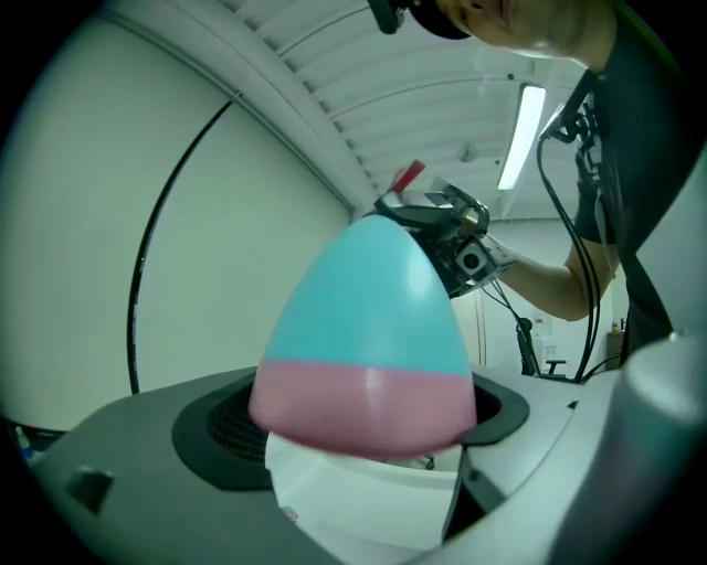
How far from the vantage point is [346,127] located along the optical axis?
128.5 centimetres

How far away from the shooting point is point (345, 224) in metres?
1.984

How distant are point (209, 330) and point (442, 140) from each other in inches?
96.65

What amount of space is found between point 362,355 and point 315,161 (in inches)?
72.39

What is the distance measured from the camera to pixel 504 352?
159.9cm

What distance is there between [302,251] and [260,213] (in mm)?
449

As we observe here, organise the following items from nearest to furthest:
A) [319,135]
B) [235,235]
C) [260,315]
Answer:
[235,235] → [260,315] → [319,135]

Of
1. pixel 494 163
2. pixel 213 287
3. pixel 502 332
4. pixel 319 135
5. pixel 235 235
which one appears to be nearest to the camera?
pixel 213 287

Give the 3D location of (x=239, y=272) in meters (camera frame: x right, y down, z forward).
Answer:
(-0.694, -0.061, 0.852)

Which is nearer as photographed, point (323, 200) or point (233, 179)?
point (233, 179)

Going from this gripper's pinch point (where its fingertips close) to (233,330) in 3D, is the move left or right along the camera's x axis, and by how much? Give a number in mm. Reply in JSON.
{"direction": "left", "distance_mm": 711}

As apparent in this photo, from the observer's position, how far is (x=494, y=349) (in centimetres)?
166.7

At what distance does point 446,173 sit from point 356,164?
3.725 feet

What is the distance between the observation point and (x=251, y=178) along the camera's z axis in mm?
891

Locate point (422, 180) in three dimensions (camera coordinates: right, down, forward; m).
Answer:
(0.843, -1.346, 1.917)

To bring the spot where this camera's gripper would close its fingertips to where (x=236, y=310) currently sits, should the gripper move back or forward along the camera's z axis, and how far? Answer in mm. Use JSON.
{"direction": "forward", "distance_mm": 717}

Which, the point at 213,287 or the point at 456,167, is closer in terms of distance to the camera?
the point at 213,287

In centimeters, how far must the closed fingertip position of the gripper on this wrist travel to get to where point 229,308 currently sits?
99.6

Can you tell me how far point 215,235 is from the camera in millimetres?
726

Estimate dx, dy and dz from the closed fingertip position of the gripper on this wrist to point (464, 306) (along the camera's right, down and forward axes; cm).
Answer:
(135.5, 25.2, 181.8)

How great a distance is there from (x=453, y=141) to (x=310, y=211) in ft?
5.392

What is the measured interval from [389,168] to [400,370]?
2281mm

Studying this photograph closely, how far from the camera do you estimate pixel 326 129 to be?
1202mm

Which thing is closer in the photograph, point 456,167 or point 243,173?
point 243,173

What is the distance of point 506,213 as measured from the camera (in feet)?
6.365

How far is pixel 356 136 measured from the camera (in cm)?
138.5

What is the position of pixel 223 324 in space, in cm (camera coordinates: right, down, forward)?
(-72.9, 23.1, 74.8)
